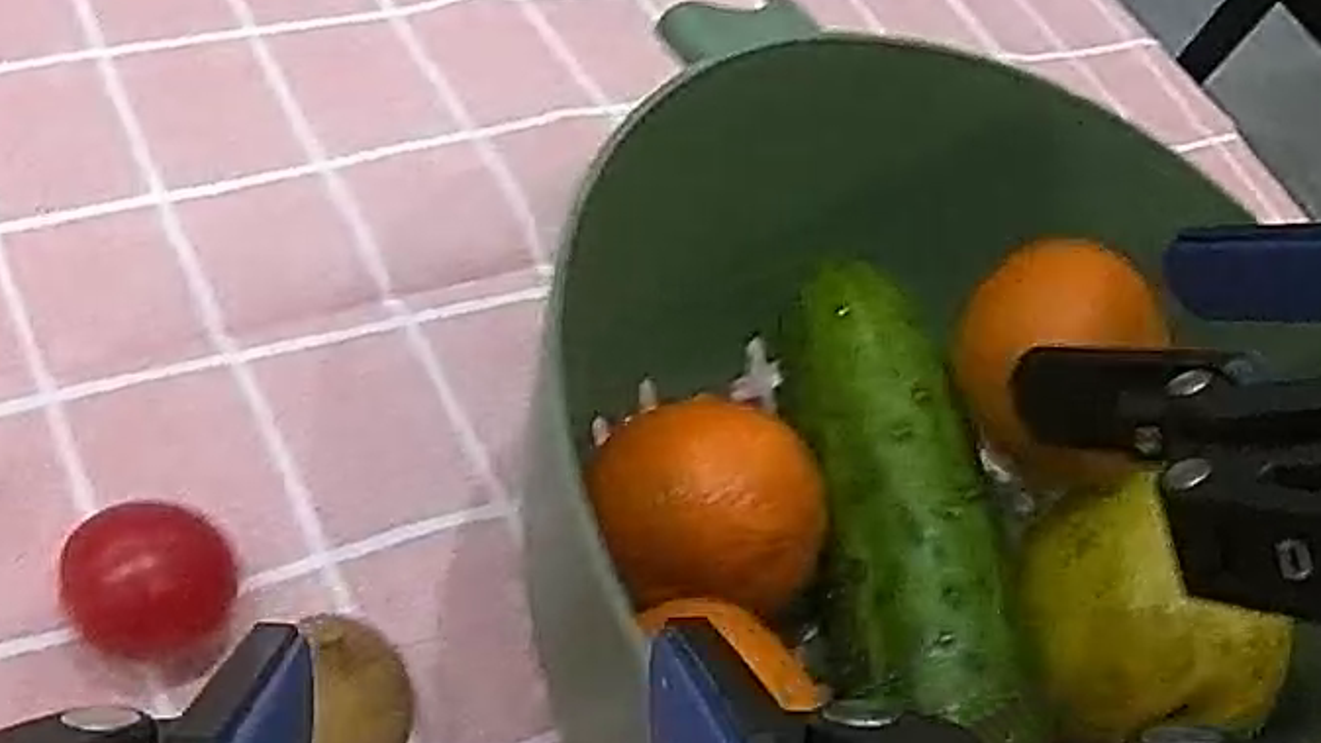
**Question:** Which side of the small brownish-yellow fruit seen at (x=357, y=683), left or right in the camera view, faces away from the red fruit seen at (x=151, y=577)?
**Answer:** right

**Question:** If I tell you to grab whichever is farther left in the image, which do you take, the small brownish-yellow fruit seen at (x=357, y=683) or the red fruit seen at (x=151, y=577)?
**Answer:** the red fruit

